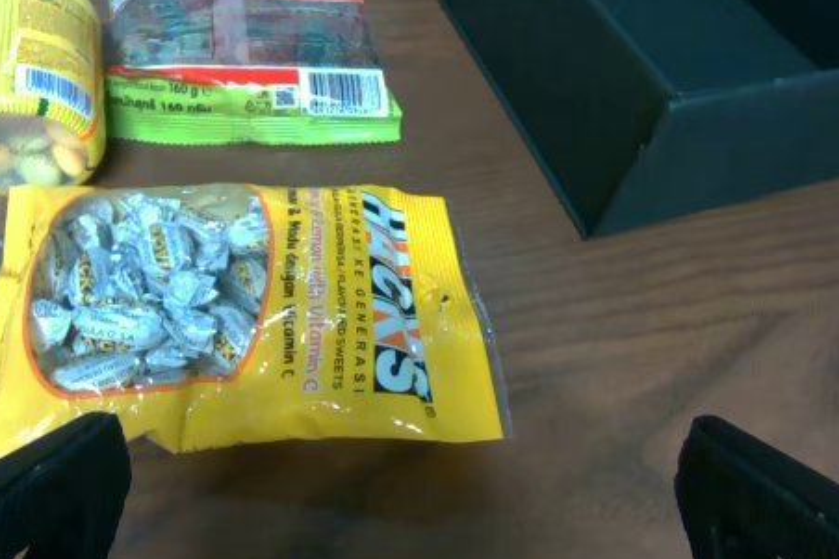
gripper advance to level with the yellow packet at pixel [238, 314]:
94 millimetres
shift to point the fingers at the green packet at pixel [242, 65]:
left by 69 millimetres; up by 22 millimetres
the green packet at pixel [242, 65] distance from viewpoint:
266 millimetres
sideways alignment to the yellow packet at pixel [238, 314]:
left by 52 millimetres
